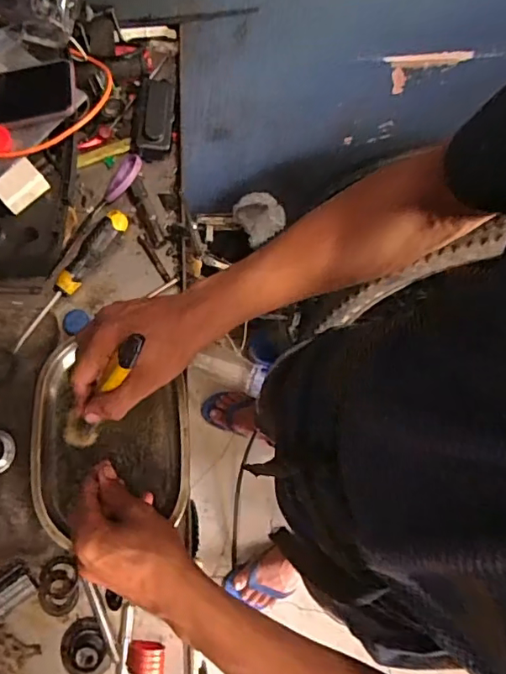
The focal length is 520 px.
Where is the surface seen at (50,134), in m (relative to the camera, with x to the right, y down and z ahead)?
(-0.228, -0.229, 0.546)

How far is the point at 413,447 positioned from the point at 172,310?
0.211 metres

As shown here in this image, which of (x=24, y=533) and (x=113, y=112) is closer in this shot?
(x=24, y=533)

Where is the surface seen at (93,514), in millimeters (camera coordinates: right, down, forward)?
(-137, 149, 436)

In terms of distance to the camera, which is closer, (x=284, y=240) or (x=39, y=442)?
(x=284, y=240)

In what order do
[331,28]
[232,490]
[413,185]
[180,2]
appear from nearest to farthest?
[413,185] → [180,2] → [331,28] → [232,490]

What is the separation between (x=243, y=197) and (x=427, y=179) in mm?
733

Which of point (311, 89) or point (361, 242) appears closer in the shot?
point (361, 242)

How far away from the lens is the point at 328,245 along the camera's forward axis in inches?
17.22

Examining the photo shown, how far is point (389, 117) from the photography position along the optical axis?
3.107 feet

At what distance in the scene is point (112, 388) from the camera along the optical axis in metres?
0.428

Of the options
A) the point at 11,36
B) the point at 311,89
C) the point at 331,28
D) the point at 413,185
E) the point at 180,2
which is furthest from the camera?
the point at 311,89

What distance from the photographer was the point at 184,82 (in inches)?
31.07

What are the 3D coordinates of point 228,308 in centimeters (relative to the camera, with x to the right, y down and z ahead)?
(-2.4, -2.6, 44.3)

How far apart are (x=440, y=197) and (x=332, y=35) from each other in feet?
1.510

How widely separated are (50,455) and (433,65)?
2.613 feet

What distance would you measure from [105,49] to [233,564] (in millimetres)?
1136

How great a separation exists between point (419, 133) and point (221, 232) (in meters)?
0.510

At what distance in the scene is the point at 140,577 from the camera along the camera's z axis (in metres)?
0.413

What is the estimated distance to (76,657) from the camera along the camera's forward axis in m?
0.471

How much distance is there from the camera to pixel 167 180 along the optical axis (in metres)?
0.637

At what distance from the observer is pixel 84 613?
493 millimetres

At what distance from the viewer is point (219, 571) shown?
4.235 feet
